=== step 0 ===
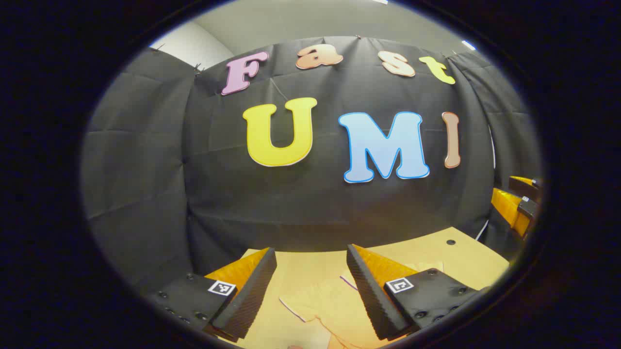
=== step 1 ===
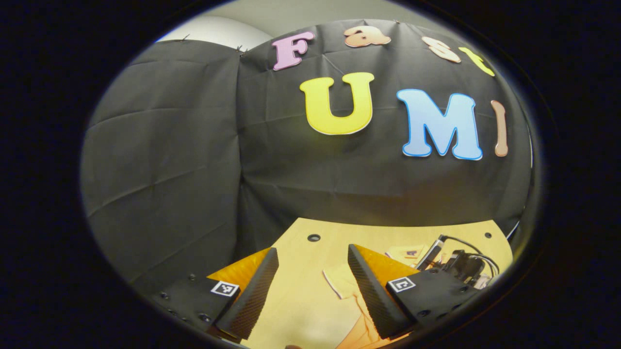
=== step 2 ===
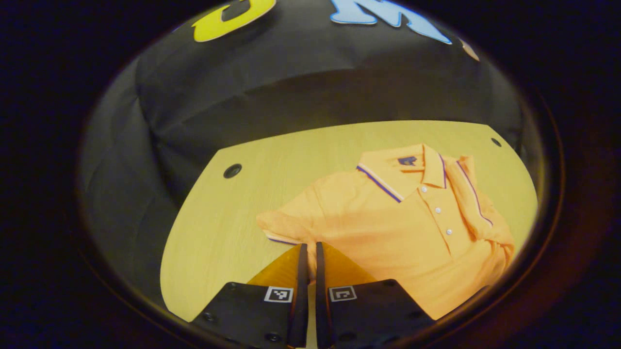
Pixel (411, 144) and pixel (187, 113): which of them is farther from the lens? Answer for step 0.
pixel (187, 113)
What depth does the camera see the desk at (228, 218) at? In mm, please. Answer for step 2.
253 mm
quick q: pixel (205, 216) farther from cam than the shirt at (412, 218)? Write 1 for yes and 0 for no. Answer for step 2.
1
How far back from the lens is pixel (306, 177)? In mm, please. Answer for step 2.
297 mm
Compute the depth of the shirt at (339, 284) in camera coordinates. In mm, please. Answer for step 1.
369 mm
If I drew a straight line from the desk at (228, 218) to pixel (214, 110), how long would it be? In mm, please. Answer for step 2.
394 mm
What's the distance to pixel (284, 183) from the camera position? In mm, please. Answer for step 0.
688 mm
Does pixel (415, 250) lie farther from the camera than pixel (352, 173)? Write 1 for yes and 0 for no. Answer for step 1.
0
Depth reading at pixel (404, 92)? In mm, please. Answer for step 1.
508 mm
